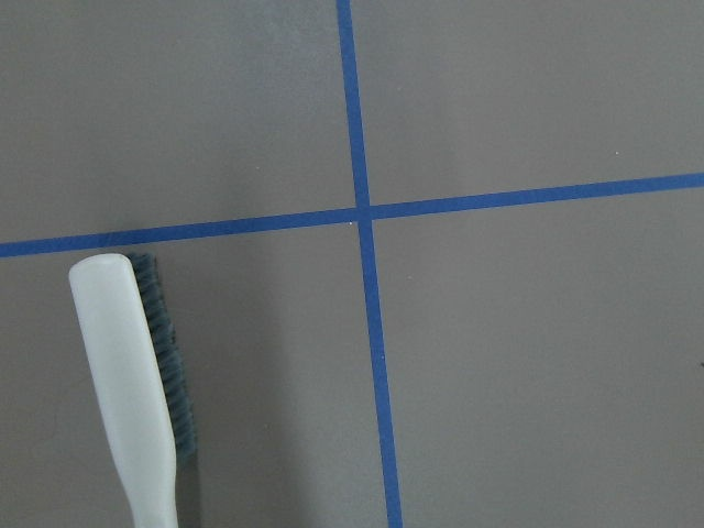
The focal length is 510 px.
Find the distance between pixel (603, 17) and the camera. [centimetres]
It's roughly 36.2 cm from the lens.
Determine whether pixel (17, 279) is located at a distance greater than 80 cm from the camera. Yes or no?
No
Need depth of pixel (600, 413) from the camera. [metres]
Looks like 0.357 m.
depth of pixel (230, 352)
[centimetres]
About 35.4 cm.
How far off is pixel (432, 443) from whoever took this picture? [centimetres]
Close to 35.5 cm.
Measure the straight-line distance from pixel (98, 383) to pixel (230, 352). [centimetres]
That's roughly 8.5 cm.
